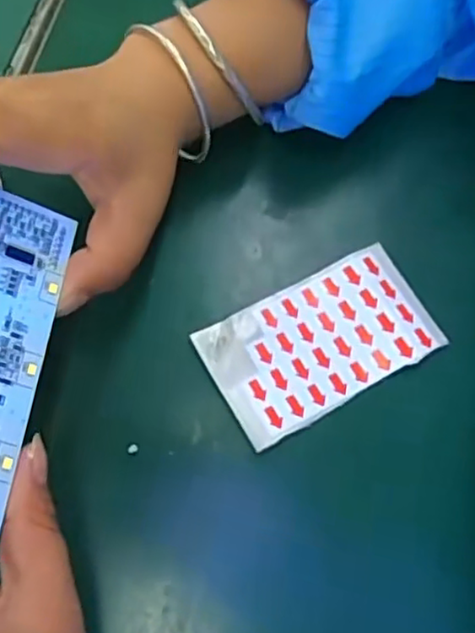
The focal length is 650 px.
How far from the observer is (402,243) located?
311 millimetres

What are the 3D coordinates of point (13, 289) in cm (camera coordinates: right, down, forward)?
(-7.5, -0.9, 20.8)

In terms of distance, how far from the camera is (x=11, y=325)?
204 millimetres

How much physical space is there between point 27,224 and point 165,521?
12.6 cm

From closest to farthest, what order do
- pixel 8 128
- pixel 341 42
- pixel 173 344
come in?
pixel 8 128
pixel 341 42
pixel 173 344

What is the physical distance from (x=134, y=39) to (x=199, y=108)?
41mm

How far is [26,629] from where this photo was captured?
0.571 ft

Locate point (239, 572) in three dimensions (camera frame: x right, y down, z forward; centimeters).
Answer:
(-0.1, 9.4, 24.9)

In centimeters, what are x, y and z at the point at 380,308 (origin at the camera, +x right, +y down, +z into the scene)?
(5.7, -0.4, 28.2)

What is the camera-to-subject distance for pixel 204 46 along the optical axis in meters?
0.25

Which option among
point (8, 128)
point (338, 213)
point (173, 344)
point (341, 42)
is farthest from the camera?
point (338, 213)

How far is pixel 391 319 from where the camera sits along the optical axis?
0.919ft

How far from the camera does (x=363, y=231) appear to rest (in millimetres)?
309

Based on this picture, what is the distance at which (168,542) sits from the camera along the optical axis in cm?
25.2

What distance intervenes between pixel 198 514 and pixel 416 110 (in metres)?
0.21

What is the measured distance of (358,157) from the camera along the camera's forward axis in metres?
0.31

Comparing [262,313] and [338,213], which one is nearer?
[262,313]

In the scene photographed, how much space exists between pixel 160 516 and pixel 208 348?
0.07m

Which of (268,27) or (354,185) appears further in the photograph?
(354,185)

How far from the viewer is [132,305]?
0.28 metres

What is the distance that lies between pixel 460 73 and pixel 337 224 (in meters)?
0.10

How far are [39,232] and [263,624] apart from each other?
0.527 feet

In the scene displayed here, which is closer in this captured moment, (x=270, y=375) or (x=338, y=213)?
(x=270, y=375)
